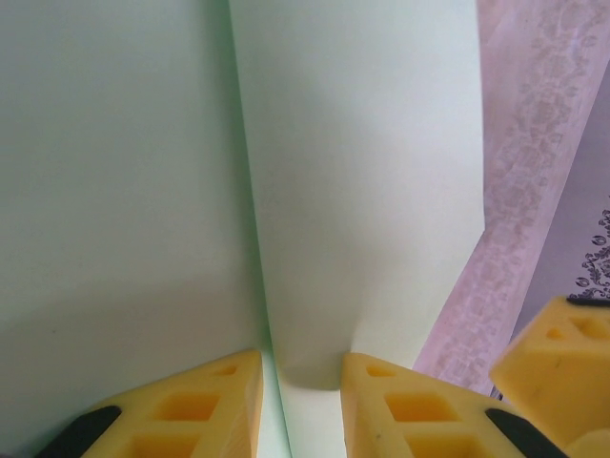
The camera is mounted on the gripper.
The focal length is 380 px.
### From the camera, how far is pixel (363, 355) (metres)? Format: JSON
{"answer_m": 0.087}

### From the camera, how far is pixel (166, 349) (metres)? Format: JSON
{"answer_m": 0.073}

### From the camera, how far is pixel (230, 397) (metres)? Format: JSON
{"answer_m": 0.068}

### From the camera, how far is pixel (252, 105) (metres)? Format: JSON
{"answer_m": 0.069}

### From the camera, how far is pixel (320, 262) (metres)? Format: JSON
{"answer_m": 0.089}

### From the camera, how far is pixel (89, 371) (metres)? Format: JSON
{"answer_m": 0.062}

